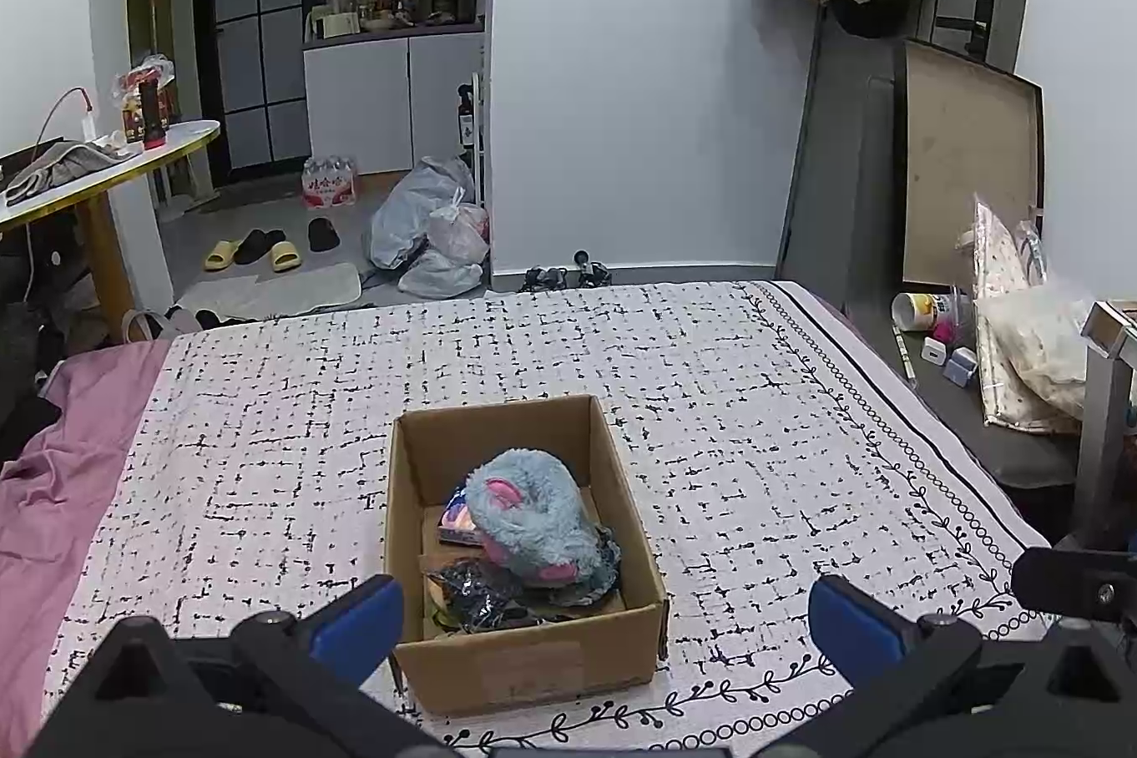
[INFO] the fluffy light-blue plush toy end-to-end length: 120 mm
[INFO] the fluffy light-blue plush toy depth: 418 mm
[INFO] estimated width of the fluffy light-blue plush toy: 68 mm
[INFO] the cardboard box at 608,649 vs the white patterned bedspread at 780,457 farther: the white patterned bedspread
